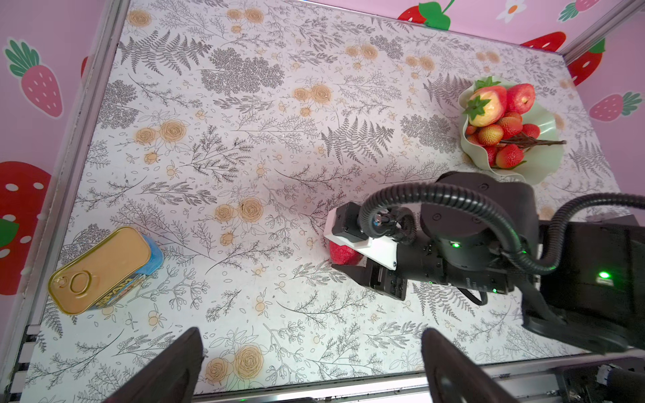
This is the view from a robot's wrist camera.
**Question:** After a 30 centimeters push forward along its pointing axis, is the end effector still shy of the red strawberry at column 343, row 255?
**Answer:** no

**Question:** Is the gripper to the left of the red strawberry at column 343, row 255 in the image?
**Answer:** yes

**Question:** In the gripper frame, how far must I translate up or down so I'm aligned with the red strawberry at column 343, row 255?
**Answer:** down 9.0 centimeters

